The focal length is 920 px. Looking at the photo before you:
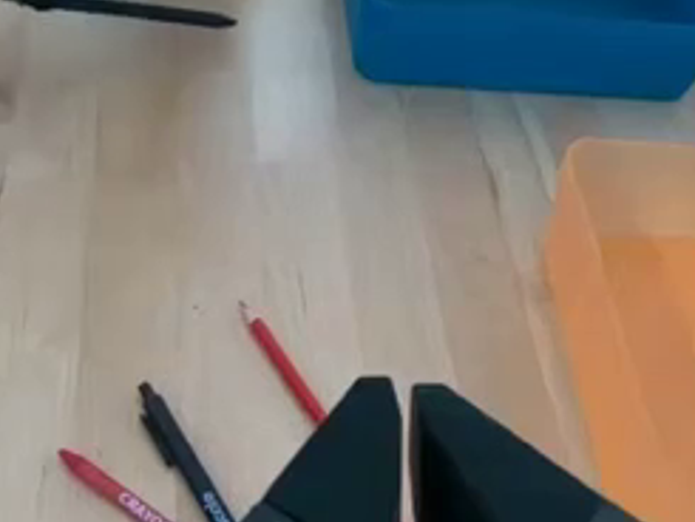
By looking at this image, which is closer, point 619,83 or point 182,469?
point 182,469

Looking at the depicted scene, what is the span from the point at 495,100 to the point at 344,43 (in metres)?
0.109

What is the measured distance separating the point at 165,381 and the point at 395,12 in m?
0.265

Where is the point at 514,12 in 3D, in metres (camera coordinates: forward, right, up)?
(0.569, 0.103, 0.153)

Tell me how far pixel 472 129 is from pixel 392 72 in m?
0.063

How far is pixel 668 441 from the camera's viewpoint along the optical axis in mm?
471

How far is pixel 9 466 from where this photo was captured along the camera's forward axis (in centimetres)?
40.6

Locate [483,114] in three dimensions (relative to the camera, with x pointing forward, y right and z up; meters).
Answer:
(0.605, 0.089, 0.095)

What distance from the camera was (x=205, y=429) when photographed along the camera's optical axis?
1.421 feet

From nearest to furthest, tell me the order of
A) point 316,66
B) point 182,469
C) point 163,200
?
1. point 182,469
2. point 163,200
3. point 316,66

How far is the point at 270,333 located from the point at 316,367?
1.18 inches

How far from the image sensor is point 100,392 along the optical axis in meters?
0.437

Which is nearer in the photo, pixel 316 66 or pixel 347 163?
pixel 347 163

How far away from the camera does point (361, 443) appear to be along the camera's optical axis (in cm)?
8.7

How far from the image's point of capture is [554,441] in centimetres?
46.0

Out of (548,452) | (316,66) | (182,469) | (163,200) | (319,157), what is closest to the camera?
(182,469)

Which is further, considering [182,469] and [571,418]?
[571,418]

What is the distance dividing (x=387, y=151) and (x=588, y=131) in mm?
142

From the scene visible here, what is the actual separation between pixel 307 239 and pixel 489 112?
6.72 inches

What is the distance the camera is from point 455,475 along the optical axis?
0.290 ft

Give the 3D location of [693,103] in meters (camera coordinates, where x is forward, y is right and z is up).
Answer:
(0.648, 0.242, 0.110)

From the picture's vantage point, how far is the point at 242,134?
0.558m

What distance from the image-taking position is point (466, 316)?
50.0cm
